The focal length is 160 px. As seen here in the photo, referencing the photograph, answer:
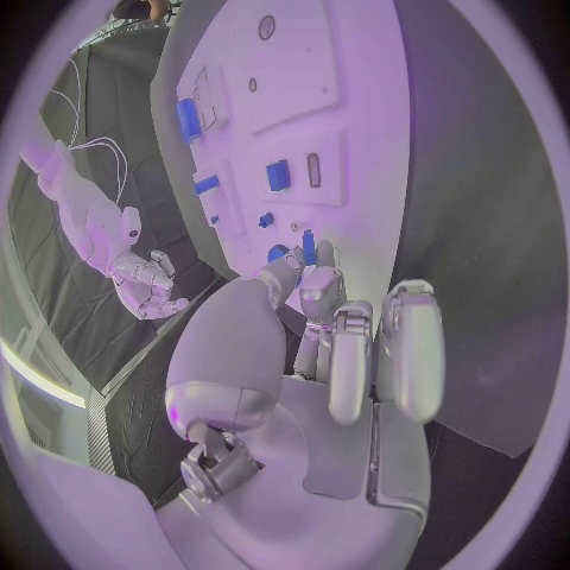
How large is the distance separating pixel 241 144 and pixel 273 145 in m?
0.062

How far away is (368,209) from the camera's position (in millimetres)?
120

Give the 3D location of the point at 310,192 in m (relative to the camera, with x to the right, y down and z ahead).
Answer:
(0.022, -0.073, 0.143)

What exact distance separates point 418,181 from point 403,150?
0.022m

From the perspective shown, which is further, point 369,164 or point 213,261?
point 213,261

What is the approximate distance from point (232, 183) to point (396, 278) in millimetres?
240

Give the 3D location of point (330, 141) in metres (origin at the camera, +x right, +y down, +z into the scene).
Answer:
(0.034, -0.093, 0.105)

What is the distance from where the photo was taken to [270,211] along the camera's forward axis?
0.667 feet

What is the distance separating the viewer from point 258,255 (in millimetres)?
281

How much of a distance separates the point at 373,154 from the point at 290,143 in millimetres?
76

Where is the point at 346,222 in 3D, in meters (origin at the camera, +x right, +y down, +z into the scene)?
(0.055, -0.049, 0.141)

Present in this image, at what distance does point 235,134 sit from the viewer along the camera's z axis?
0.551 ft

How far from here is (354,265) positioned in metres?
0.158

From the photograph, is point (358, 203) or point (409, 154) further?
point (358, 203)

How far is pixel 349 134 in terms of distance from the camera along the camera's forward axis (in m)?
0.098

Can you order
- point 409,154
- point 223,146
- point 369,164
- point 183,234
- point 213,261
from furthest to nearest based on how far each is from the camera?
point 183,234, point 213,261, point 223,146, point 369,164, point 409,154

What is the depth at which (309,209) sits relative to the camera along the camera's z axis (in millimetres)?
162

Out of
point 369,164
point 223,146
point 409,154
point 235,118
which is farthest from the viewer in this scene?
point 223,146

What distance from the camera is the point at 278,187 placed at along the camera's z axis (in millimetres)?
144

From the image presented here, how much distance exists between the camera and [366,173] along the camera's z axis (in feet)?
0.349

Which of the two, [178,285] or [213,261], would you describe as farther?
[178,285]

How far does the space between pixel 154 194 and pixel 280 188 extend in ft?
3.534
